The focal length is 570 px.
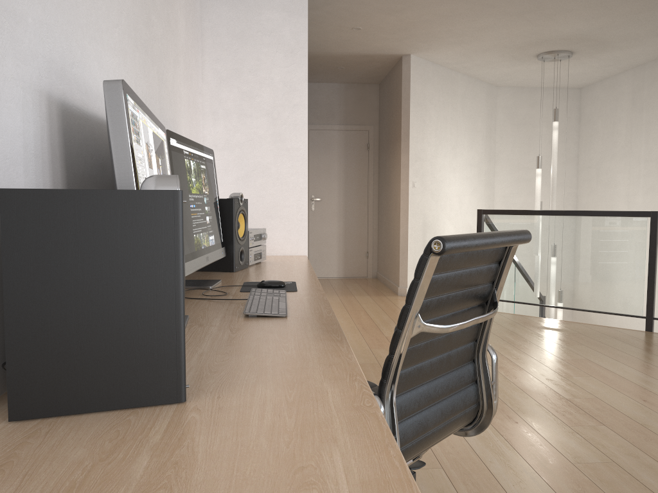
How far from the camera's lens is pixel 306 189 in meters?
3.33

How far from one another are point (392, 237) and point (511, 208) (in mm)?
2252

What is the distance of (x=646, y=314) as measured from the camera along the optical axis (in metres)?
4.74

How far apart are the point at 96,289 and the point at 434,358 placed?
2.78ft

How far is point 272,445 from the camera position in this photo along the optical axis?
2.38ft

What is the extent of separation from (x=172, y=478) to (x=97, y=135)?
100 cm

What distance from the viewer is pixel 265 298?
1766 mm

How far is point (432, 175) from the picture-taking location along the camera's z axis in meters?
6.78

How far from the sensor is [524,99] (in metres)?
8.05

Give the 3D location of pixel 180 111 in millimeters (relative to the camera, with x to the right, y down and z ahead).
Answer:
(-662, -604, 2546)

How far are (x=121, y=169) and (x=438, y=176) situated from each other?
613cm

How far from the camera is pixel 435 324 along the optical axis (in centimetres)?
122

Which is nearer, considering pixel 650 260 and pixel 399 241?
pixel 650 260

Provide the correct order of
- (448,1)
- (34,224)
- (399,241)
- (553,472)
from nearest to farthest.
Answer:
(34,224), (553,472), (448,1), (399,241)

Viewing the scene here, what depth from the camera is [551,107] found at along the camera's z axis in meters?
8.08

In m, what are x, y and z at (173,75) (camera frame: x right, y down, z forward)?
(-0.65, -0.71, 2.37)

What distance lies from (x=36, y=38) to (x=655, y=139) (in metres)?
6.96

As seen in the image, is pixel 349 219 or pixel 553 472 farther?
pixel 349 219

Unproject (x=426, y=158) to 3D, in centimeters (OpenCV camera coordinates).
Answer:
(114, -103, 666)

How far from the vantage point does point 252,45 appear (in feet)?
10.6

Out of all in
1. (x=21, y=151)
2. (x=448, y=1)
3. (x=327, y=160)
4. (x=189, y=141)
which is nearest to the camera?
(x=21, y=151)

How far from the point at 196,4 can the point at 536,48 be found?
14.0 ft

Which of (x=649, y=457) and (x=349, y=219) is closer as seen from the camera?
(x=649, y=457)
